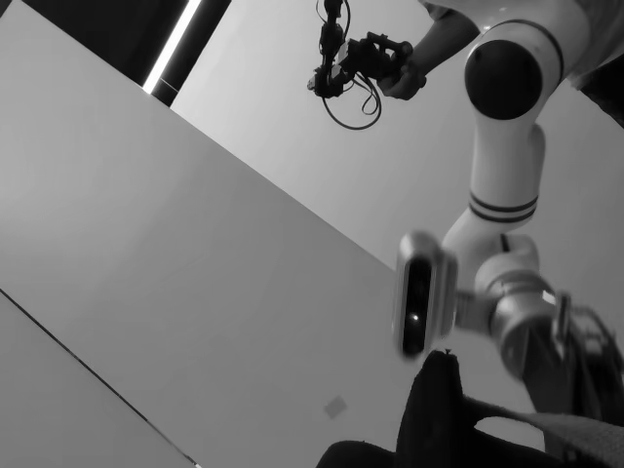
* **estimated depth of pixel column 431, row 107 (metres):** 2.63
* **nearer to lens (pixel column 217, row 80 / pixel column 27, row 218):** pixel column 27, row 218
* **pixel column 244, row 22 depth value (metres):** 3.04
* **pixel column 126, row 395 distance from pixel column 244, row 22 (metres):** 2.51
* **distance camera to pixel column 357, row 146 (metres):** 2.73
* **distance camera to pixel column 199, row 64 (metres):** 3.08
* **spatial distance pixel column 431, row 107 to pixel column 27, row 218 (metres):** 2.01
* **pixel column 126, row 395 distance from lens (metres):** 0.91
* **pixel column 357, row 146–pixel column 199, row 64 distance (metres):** 0.99
